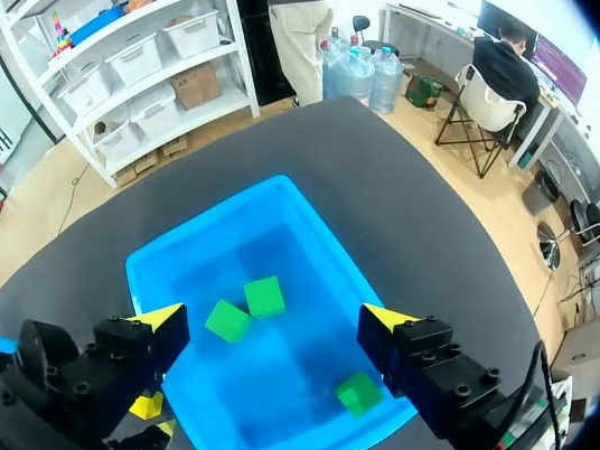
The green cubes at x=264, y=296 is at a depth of 19 cm.
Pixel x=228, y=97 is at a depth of 137 cm.
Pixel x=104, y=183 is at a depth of 125 cm.
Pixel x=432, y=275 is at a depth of 23 cm.
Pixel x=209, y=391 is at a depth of 18 cm.
